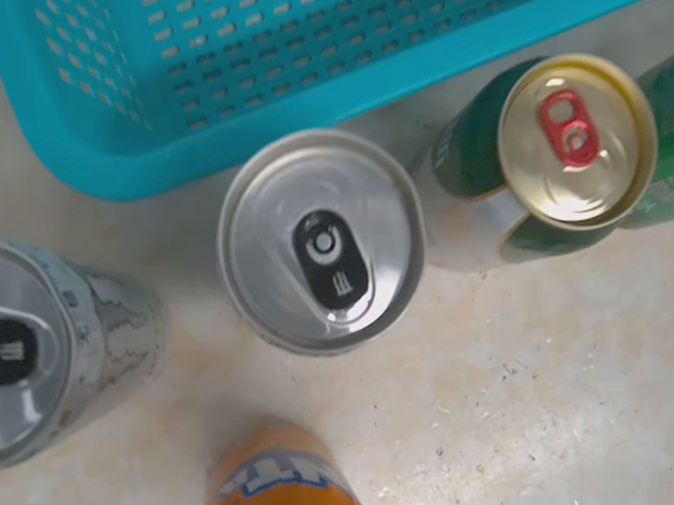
[INFO] pixel (499, 417) camera distance: 29.8 centimetres
[INFO] nearer of pixel (497, 323) and pixel (582, 13): Pixel (582, 13)
[INFO] pixel (117, 503) z-depth: 26.6 centimetres
